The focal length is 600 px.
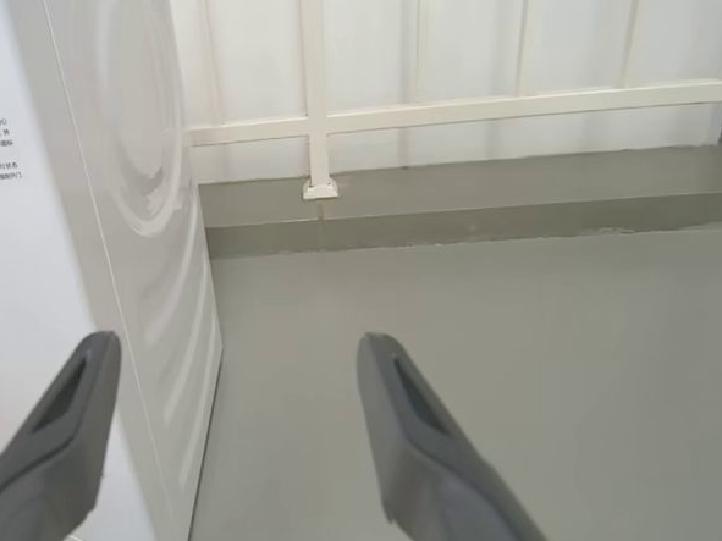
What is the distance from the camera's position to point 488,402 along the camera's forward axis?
2.578ft

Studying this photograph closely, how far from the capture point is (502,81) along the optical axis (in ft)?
3.871

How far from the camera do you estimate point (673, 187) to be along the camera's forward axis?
3.844 feet

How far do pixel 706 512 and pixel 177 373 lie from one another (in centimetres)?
52.2

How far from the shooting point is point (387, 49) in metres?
1.115

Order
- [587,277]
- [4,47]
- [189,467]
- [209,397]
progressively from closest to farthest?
[4,47], [189,467], [209,397], [587,277]

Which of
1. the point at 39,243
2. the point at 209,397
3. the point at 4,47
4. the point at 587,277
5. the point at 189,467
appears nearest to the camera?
the point at 4,47

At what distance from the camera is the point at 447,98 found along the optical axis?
3.862 ft

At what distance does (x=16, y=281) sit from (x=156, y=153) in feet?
0.746

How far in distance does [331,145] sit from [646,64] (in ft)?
1.904

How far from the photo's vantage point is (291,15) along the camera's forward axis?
1.044m

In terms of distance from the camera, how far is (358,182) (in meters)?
1.233

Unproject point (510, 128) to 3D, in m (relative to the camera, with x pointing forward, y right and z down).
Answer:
(1.279, 0.281, -0.282)

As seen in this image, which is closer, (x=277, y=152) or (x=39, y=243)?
(x=39, y=243)

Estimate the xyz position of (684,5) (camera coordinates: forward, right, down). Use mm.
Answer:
(1168, 550, -462)

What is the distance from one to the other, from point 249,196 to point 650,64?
0.766 metres

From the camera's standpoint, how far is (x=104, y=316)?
389mm

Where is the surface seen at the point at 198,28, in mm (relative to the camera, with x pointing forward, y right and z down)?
(1014, -287, -431)

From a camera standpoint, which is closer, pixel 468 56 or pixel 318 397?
pixel 318 397

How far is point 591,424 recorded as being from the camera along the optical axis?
29.76 inches

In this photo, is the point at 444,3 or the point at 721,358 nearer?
the point at 721,358

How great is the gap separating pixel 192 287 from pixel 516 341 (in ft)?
1.512

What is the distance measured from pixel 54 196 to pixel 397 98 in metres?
0.914
